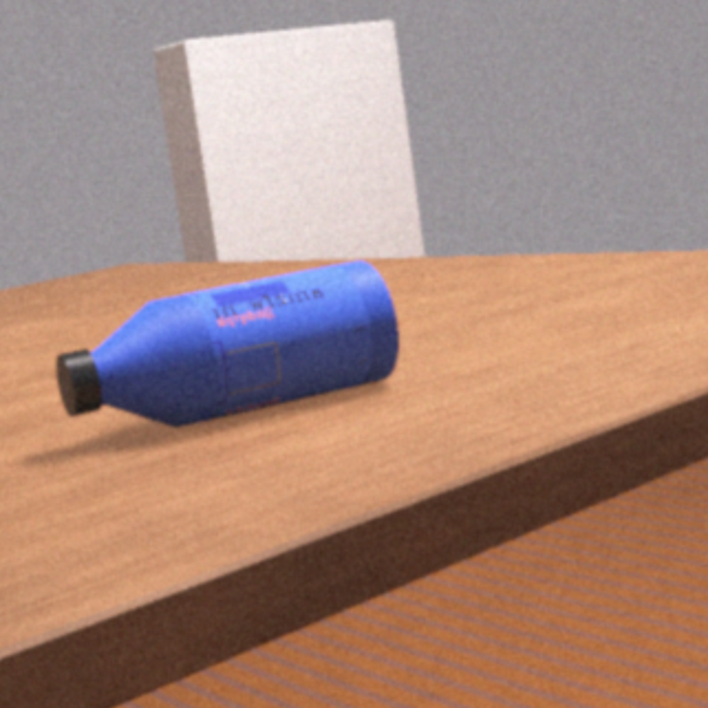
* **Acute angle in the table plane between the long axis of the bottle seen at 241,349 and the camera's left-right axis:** 27 deg
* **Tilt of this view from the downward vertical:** 80 deg
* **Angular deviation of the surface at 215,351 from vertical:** 11 deg
